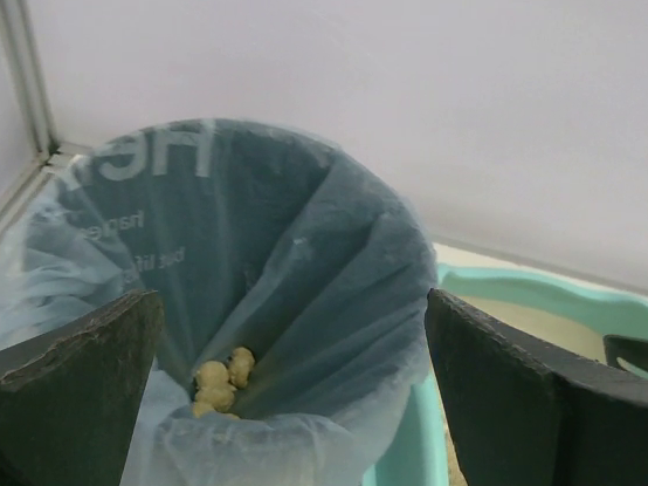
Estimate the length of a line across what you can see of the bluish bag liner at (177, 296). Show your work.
Real size: about 23.7 cm
Edges: (42, 194), (382, 452)
Size in the image = sqrt((382 - 42)^2 + (452 - 194)^2) = 427 px
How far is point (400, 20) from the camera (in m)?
0.515
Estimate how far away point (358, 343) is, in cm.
29.5
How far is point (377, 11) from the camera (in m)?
0.511
